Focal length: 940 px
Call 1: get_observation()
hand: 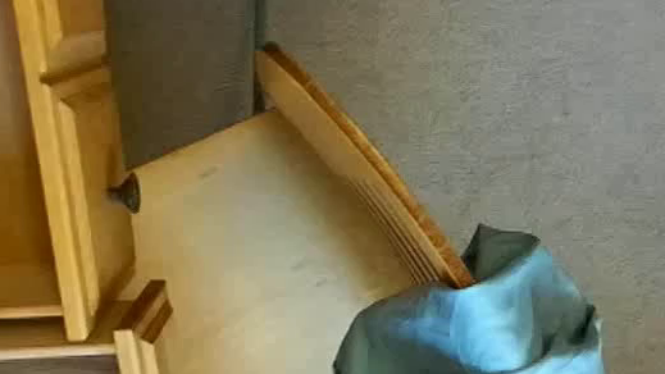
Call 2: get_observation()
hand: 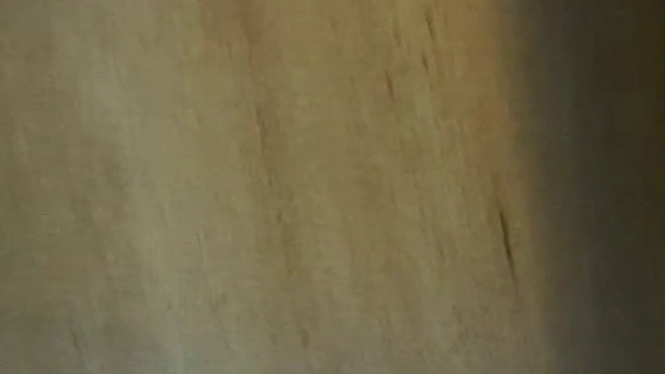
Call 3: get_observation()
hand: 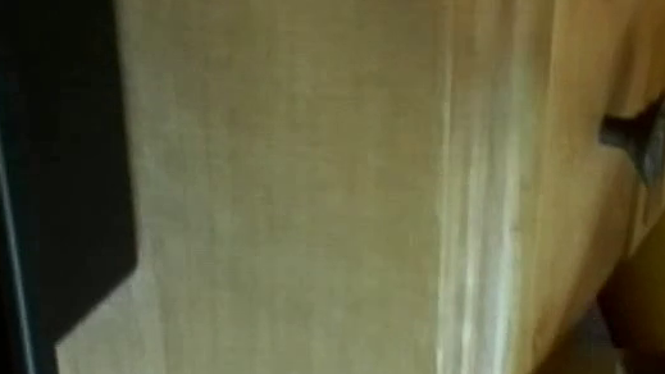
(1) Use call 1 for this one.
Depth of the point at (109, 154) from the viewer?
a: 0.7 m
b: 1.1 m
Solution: a
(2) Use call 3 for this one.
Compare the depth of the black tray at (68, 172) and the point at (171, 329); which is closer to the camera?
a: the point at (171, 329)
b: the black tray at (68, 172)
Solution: b
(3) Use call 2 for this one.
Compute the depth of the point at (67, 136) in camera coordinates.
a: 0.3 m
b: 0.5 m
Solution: a
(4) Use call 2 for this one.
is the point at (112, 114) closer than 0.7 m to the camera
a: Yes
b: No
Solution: a
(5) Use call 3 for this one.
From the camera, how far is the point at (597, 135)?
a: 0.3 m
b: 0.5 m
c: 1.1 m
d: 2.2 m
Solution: a
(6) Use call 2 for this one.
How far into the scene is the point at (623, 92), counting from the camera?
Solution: 0.2 m
